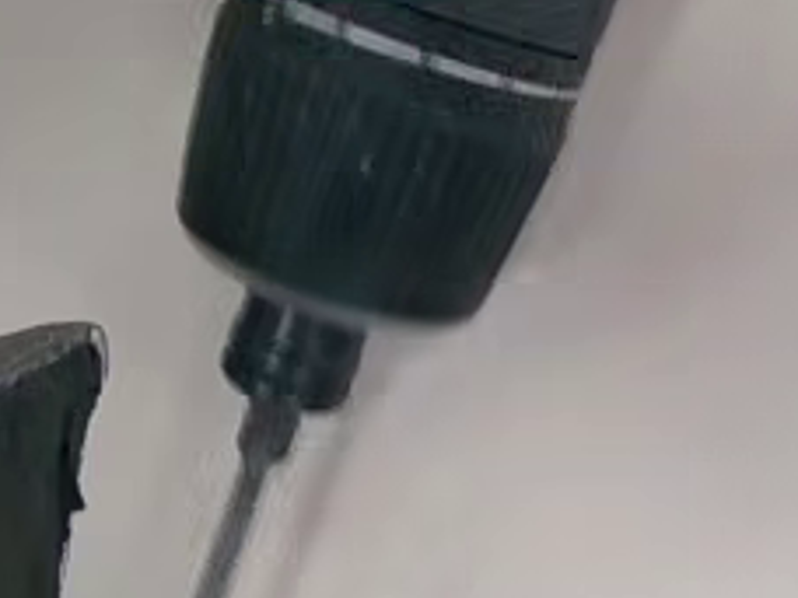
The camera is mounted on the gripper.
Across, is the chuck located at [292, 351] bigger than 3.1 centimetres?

no

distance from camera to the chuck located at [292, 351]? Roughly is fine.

Depth: 0.15 metres.

